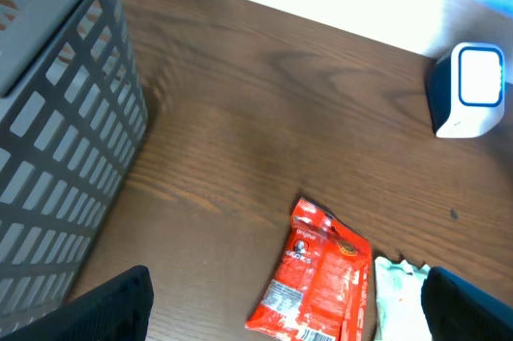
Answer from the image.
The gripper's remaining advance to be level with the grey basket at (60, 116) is 0.125 meters.
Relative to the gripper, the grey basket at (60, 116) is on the left.
